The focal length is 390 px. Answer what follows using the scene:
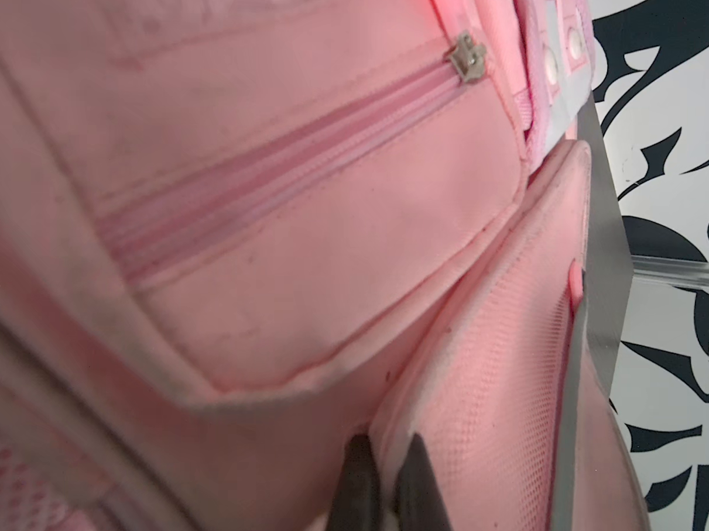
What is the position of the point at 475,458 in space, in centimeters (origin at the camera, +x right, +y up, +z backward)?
(4.0, -5.9, -13.1)

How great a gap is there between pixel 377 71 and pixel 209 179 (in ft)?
0.17

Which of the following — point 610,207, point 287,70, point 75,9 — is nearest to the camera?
point 75,9

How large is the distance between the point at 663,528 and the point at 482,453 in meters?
0.72

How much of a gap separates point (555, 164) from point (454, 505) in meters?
0.15

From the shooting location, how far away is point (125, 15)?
0.07 m

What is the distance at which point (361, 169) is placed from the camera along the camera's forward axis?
0.09 m

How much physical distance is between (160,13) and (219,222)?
36mm

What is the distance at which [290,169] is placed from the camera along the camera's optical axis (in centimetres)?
8.2

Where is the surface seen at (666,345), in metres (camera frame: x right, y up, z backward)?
(0.576, -0.137, -0.698)

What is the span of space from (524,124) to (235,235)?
13.9 centimetres

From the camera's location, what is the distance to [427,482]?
7.7 centimetres

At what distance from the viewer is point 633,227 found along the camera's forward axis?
2.307 ft

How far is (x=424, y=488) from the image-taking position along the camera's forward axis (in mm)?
76

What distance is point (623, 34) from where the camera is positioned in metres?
0.43

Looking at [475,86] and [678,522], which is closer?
[475,86]

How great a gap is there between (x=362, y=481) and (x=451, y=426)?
47 mm

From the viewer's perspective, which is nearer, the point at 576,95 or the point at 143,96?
the point at 143,96

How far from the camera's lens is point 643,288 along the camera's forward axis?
75.3 centimetres

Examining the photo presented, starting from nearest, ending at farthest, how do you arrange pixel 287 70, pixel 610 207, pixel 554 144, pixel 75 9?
1. pixel 75 9
2. pixel 287 70
3. pixel 554 144
4. pixel 610 207

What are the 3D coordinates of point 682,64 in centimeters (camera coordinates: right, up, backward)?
(39.2, 22.4, -43.0)

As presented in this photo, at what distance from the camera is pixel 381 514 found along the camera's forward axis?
0.07m
